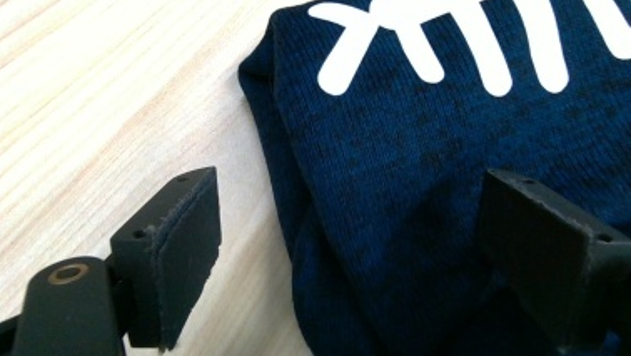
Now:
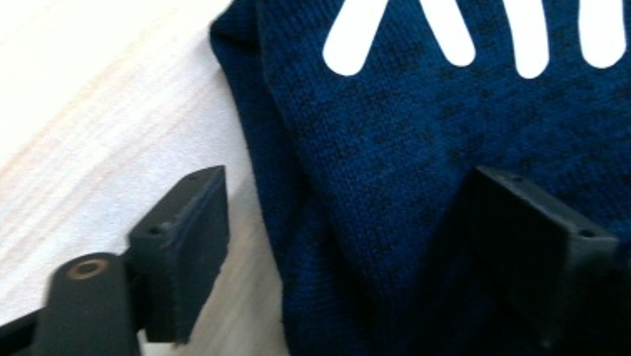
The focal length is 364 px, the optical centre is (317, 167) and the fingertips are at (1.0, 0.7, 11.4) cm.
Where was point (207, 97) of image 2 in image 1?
[234, 122]
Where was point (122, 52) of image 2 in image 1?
[167, 86]
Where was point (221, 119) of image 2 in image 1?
[245, 140]
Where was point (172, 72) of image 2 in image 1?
[207, 102]
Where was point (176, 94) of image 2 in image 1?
[209, 120]
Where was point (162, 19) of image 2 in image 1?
[199, 59]
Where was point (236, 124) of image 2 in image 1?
[257, 144]
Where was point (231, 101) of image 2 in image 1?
[253, 125]
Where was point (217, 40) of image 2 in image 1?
[244, 76]
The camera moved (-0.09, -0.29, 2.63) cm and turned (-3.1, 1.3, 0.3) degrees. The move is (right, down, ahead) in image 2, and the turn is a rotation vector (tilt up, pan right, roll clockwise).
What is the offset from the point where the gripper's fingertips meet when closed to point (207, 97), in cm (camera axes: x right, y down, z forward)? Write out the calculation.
Match in image 1: (234, 122)
Lens distortion: small
With the camera's turn undone = (234, 122) rotated by (3.1, -1.3, -0.3) degrees = (224, 102)
Shift in x = 224 − 207 = 17 px
Pixels from centre = 224 − 317 = -93 px
Depth = (focal length × move right − pixels from centre × move ahead) ÷ shift = (364 × (-0.09) − (-93) × 2.63) ÷ 17 = (-32.76 − (-244.59)) ÷ 17 = 211.83 ÷ 17 = 12.5 cm
Right of the camera = (x − centre x) × depth ÷ focal length = (207 − 317) × 12.5 ÷ 364 = -3.8 cm
Down from the camera = (y − centre y) × depth ÷ focal length = (97 − 167) × 12.5 ÷ 364 = -2.4 cm
Offset = (right, down, depth) − fingertips = (-3.8, -2.4, 12.5) − (1.0, 0.7, 11.4) = (-4.8, -3.1, 1.1) cm
Between the fingers? no
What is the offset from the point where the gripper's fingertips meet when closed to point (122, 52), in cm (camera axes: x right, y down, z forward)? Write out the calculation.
Match in image 1: (167, 86)
Lens distortion: small
With the camera's turn undone = (167, 86) rotated by (3.1, -1.3, -0.3) degrees = (155, 65)
Shift in x = 155 − 122 = 33 px
Pixels from centre = 155 − 317 = -162 px
Depth = (focal length × move right − pixels from centre × move ahead) ÷ shift = (364 × (-0.09) − (-162) × 2.63) ÷ 33 = (-32.76 − (-426.06)) ÷ 33 = 393.3 ÷ 33 = 11.9 cm
Right of the camera = (x − centre x) × depth ÷ focal length = (122 − 317) × 11.9 ÷ 364 = -6.4 cm
Down from the camera = (y − centre y) × depth ÷ focal length = (52 − 167) × 11.9 ÷ 364 = -3.8 cm
Offset = (right, down, depth) − fingertips = (-6.4, -3.8, 11.9) − (1.0, 0.7, 11.4) = (-7.4, -4.5, 0.5) cm
Between the fingers? no
